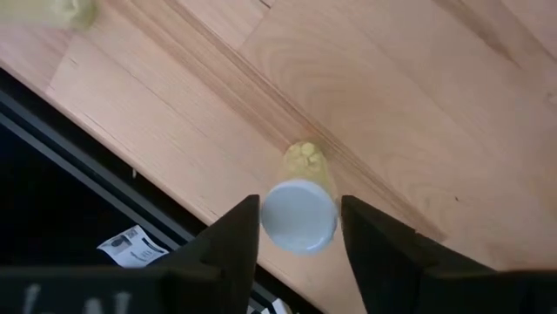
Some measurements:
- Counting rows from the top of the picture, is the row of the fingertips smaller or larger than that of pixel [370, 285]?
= smaller
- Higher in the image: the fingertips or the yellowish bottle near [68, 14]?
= the yellowish bottle near [68, 14]
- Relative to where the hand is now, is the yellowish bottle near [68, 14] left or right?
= left
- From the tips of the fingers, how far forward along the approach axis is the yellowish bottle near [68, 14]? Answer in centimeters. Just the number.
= 6
